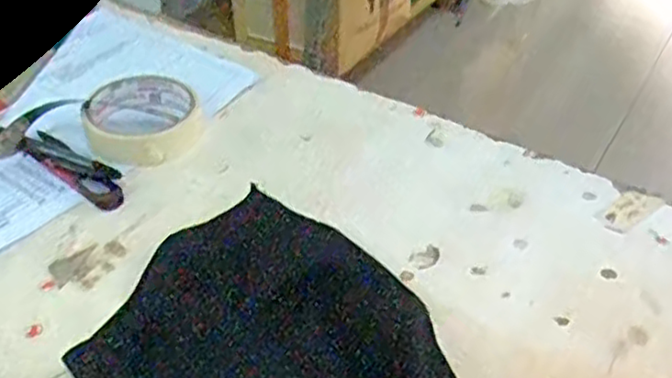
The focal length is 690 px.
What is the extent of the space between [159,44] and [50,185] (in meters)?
0.219

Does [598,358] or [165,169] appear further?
[165,169]

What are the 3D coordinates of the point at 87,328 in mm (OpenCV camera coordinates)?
(-143, 81, 397)

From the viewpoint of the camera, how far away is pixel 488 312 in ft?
1.365

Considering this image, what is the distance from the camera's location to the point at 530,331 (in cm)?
40.7

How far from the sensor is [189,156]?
1.703ft

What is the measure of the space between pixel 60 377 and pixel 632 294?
34.0 centimetres

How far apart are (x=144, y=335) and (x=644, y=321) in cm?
29.6

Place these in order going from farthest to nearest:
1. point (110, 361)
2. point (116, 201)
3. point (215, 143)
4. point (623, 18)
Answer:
point (623, 18), point (215, 143), point (116, 201), point (110, 361)

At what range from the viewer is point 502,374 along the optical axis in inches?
15.02

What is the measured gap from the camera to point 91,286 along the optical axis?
0.422 meters

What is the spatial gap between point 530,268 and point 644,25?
5.970 feet

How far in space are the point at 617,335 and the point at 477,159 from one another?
172 millimetres

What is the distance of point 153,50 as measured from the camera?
65.3cm

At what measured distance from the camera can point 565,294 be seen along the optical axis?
0.426 metres

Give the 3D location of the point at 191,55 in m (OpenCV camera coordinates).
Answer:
(-0.135, -0.125, 0.645)

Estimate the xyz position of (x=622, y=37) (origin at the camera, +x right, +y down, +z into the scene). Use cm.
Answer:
(86.9, -46.0, 209.2)

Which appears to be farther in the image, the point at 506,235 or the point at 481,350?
the point at 506,235

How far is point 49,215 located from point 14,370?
0.123 meters

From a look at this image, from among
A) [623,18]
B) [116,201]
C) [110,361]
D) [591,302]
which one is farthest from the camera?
[623,18]

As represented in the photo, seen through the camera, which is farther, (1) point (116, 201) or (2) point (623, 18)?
(2) point (623, 18)

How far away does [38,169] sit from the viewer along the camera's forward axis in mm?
501

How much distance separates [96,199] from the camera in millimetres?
477
